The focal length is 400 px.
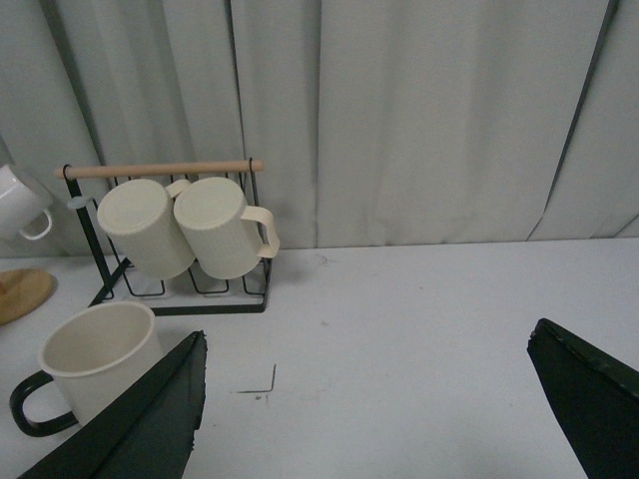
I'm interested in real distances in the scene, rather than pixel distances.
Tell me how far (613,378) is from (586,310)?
0.51 meters

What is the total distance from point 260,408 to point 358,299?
0.653 feet

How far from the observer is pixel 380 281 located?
561 mm

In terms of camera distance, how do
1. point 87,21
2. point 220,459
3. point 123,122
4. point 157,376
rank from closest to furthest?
point 157,376 < point 220,459 < point 87,21 < point 123,122

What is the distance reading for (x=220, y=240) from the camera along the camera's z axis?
426 millimetres

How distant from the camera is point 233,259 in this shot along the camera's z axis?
1.493ft

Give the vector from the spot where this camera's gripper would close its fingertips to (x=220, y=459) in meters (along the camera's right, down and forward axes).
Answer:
(-0.094, 0.164, 0.242)

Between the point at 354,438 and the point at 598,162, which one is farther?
the point at 598,162

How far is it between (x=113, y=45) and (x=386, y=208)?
1.319ft

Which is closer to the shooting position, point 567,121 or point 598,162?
point 567,121

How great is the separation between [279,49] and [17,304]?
0.48 m

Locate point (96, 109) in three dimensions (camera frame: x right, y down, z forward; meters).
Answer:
(-0.284, -0.172, 0.500)

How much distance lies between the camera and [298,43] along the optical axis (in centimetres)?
45.7

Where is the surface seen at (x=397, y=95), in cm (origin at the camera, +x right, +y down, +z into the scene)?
(9.7, -18.6, 49.3)

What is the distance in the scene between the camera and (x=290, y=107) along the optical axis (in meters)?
0.50

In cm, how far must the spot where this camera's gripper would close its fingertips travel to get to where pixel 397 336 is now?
38.6

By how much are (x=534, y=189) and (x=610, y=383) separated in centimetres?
57.3

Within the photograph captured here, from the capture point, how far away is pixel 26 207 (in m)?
0.49

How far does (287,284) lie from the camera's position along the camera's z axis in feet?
1.84

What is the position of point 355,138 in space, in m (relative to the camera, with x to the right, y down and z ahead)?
(0.047, -0.139, 0.521)

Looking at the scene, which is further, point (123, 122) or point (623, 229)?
point (623, 229)

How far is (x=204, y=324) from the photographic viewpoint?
494mm

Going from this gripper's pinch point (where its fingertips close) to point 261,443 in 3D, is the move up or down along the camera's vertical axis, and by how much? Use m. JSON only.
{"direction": "down", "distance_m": 0.156}

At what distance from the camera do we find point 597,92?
490mm

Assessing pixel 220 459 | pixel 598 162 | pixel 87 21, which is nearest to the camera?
pixel 220 459

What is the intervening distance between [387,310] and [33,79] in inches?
20.23

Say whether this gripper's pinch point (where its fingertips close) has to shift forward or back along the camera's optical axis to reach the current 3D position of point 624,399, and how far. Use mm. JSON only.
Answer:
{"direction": "back", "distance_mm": 29}
